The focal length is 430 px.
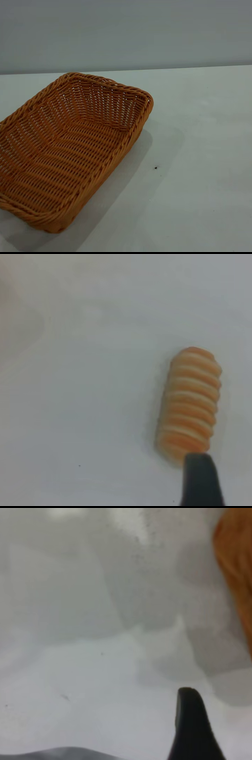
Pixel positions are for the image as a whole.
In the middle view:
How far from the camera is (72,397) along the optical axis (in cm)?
49.7

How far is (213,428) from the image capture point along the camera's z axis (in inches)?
18.35

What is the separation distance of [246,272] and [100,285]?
0.218 meters

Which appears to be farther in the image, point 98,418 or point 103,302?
point 103,302

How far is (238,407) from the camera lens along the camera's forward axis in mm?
512

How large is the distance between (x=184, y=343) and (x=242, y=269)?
0.174 m

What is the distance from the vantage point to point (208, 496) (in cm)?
9.9

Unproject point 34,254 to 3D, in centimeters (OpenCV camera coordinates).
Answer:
(-13.0, -17.9, 61.3)

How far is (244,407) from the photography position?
1.680ft

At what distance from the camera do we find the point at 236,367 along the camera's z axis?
542mm

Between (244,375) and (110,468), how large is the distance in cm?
20.9

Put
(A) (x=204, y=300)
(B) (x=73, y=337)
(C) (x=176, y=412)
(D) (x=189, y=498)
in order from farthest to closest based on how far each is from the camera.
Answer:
1. (A) (x=204, y=300)
2. (B) (x=73, y=337)
3. (C) (x=176, y=412)
4. (D) (x=189, y=498)

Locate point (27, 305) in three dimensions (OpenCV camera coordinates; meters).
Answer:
(-0.129, -0.098, 0.563)

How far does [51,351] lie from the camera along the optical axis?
528 mm

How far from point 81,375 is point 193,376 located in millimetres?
133

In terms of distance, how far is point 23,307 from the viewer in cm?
56.0

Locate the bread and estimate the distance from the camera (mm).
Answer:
(189, 411), 454 mm

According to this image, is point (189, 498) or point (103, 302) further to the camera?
point (103, 302)
